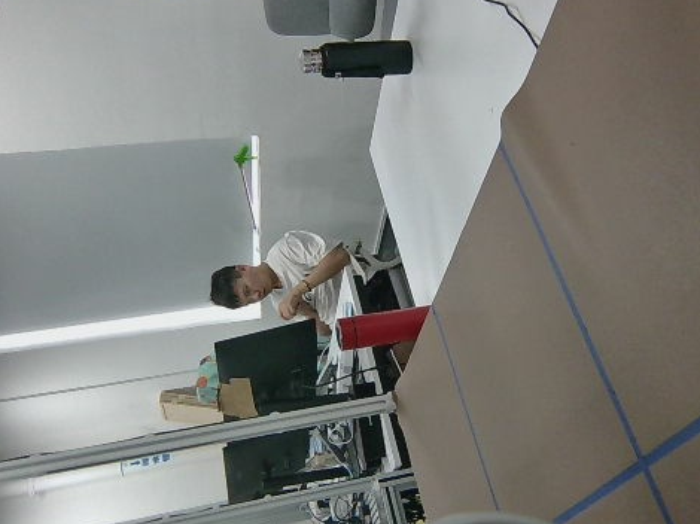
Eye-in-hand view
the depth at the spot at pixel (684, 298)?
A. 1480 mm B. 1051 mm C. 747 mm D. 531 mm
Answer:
D
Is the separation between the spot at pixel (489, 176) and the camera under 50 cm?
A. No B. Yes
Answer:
A
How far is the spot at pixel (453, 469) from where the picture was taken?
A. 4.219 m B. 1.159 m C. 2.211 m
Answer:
B
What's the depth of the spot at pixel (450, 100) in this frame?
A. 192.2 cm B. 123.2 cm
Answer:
B
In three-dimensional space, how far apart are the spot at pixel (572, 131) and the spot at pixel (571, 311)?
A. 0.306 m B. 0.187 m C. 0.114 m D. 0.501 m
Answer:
B
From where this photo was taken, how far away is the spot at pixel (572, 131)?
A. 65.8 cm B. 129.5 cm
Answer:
A
